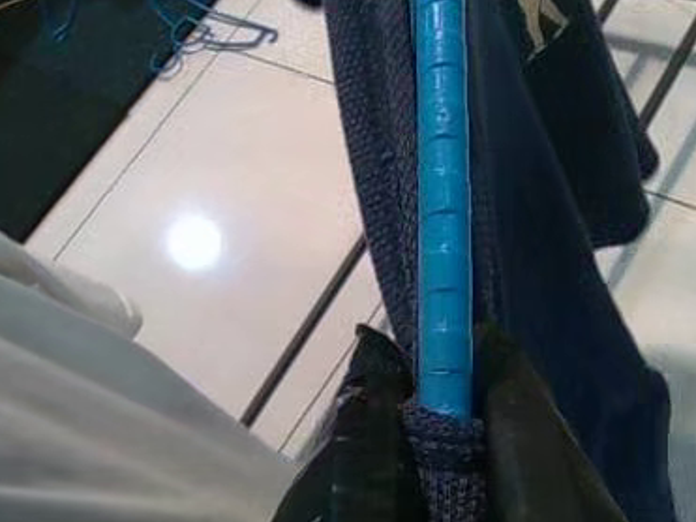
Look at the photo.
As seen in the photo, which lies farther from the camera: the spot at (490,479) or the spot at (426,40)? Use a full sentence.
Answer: Between the spot at (490,479) and the spot at (426,40), the object deeper in the scene is the spot at (426,40).
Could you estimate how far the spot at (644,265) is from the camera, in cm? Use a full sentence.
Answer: The camera sees the spot at (644,265) at a depth of 85.4 cm.
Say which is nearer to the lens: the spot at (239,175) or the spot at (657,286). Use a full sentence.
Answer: Between the spot at (239,175) and the spot at (657,286), the one that comes first in depth is the spot at (657,286).
